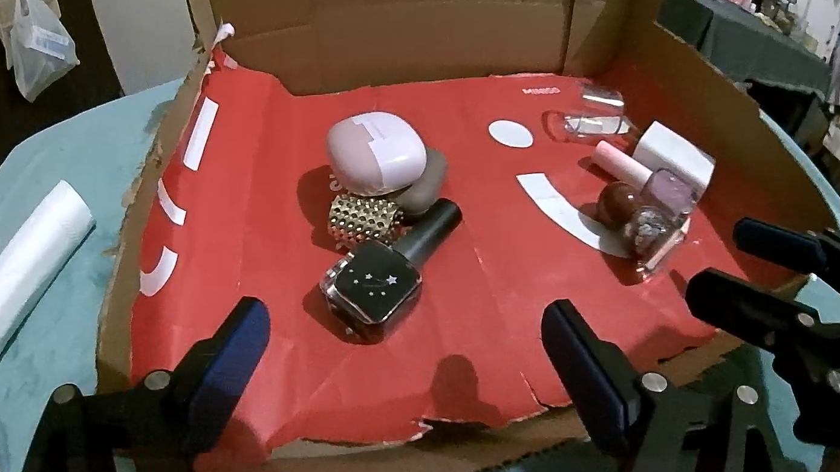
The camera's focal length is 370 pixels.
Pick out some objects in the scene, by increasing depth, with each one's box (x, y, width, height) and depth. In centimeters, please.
1. clear glass bottle: [623, 205, 65, 75]; 15.7 cm
2. gold studded cylinder: [328, 193, 74, 56]; 17.0 cm
3. brown ball: [596, 182, 43, 48]; 17.8 cm
4. white roll: [633, 121, 82, 76]; 20.5 cm
5. clear glass bottle: [542, 84, 90, 60]; 27.4 cm

